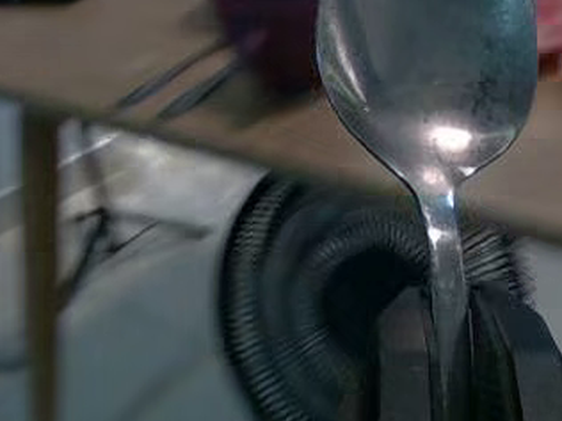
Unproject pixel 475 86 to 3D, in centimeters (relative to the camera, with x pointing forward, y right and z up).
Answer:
(12.0, 3.3, 2.1)

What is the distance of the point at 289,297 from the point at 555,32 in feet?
1.06

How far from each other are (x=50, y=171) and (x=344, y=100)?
2.458 ft

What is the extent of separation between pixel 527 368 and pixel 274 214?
57.0 centimetres

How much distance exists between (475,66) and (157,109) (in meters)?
0.38

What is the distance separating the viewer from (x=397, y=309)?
8.7 cm

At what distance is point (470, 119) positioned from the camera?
11.7cm

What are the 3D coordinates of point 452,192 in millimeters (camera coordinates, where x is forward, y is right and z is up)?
(111, 27, 3)

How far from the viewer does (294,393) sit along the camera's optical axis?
0.66 meters

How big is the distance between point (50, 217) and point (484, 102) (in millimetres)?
790

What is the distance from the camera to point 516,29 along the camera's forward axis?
0.410 feet

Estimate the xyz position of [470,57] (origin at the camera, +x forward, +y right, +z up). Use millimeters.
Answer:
(122, 32, 26)

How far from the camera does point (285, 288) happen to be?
2.161ft

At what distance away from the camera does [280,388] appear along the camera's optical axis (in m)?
0.66

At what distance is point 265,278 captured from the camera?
65.3 cm

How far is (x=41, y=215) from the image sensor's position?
2.774ft

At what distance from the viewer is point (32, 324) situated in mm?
895
